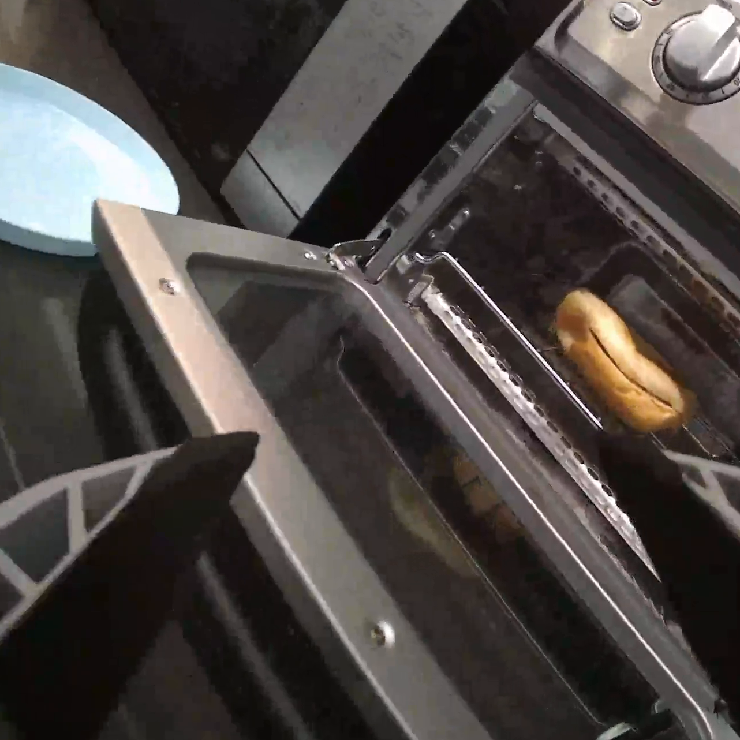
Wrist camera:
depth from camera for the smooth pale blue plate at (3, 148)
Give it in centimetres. 31.7 centimetres
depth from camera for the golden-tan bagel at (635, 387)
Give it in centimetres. 31.7 centimetres
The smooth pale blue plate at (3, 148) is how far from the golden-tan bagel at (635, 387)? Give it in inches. 16.0 inches
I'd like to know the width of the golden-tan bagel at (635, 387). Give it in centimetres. 3.5 centimetres
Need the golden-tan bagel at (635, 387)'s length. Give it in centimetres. 9.5 centimetres
